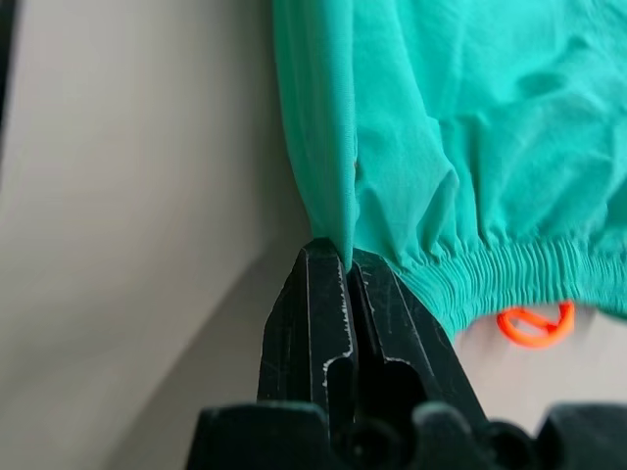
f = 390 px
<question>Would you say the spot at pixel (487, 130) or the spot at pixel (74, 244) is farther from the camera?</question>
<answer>The spot at pixel (487, 130).</answer>
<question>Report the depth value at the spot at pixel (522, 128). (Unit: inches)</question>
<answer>4.6in from the camera.</answer>
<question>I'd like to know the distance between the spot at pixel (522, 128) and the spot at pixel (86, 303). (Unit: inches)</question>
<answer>~5.0in</answer>
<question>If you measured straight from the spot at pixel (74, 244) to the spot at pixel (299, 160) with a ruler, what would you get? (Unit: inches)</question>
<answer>About 2.1in, straight-line.</answer>
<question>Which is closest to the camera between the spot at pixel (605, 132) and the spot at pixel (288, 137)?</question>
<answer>The nearer one is the spot at pixel (288, 137).</answer>
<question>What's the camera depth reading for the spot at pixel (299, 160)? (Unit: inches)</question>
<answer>Its depth is about 3.7in.</answer>
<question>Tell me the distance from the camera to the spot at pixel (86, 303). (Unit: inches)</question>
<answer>Somewhere near 3.3in.</answer>
